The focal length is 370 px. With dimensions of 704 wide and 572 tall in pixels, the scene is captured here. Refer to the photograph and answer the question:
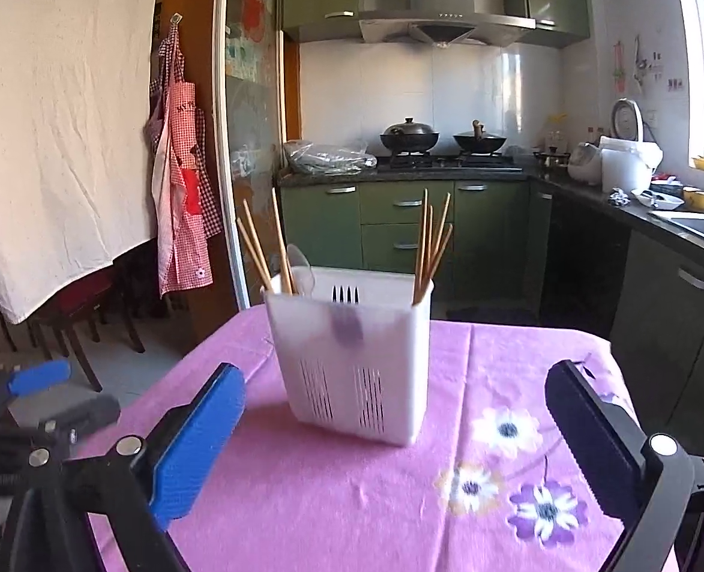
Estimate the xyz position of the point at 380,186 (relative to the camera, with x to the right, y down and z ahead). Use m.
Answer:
(0.134, -0.486, 1.761)

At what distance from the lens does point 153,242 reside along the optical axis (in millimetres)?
1355

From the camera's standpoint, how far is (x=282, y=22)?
5.242 feet

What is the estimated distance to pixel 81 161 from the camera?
0.83 metres

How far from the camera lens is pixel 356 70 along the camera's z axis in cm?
200.9

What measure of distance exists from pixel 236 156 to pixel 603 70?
194.0 cm

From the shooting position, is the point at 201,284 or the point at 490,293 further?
the point at 490,293

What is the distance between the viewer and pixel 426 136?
1.81 meters

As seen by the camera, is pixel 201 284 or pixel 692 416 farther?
pixel 201 284

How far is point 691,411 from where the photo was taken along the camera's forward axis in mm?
558

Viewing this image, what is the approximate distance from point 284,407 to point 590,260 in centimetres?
118.2

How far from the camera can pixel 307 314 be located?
30.5 centimetres

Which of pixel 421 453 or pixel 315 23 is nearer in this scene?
pixel 421 453

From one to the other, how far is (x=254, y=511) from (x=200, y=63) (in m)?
1.39

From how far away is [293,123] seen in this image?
6.767 feet

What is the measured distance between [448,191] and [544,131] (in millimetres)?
984

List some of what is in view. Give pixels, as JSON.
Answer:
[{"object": "fork", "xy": [345, 293]}, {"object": "spoon", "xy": [302, 266]}]

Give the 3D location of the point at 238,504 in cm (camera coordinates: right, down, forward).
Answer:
(-10.7, 19.7, 28.1)
